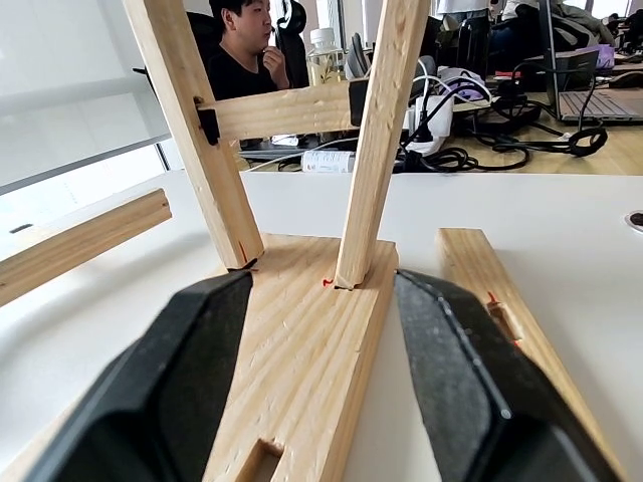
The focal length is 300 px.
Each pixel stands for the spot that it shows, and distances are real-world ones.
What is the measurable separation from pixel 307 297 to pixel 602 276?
0.212 m

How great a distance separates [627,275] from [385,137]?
20.9 centimetres

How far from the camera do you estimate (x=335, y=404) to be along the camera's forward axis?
13.8 centimetres

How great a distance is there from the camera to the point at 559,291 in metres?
0.214

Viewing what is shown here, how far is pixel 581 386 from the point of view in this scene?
15.7 cm

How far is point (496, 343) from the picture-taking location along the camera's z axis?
0.199 ft

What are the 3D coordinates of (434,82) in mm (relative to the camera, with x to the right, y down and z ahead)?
(190, -295, 512)

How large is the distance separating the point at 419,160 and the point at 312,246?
0.272 m

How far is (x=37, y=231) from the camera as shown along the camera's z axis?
27.4 centimetres

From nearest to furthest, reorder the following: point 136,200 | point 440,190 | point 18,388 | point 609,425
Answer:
point 609,425 < point 18,388 < point 136,200 < point 440,190

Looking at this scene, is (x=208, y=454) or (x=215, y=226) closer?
(x=208, y=454)

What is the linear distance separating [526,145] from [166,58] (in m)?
0.517

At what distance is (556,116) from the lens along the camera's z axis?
618mm

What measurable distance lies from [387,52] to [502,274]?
15.2 cm

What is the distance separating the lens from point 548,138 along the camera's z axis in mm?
528

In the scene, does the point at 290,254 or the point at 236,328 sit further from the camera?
the point at 290,254

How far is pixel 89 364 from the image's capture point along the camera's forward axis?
0.710ft

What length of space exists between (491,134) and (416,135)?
15.4 cm

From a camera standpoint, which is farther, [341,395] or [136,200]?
[136,200]

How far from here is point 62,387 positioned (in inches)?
7.95

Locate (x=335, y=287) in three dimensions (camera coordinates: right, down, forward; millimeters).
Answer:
(9, 19, 206)

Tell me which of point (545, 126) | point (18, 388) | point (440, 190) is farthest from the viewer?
point (545, 126)

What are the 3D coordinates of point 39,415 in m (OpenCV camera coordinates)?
(-0.175, 0.097, 0.186)
